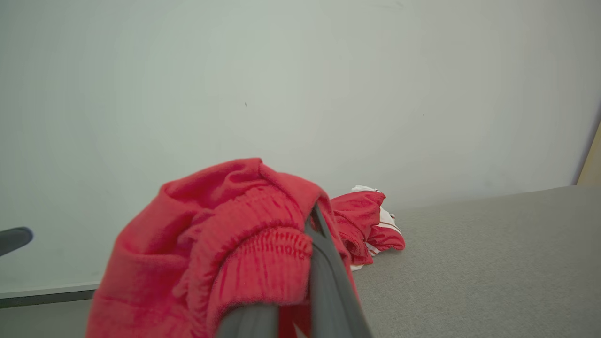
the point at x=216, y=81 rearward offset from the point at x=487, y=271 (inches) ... 10.7
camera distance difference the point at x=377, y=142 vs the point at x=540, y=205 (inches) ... 10.1
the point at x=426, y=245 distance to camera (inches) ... 15.2
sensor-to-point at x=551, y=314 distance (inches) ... 9.6
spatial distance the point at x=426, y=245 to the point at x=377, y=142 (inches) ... 16.4
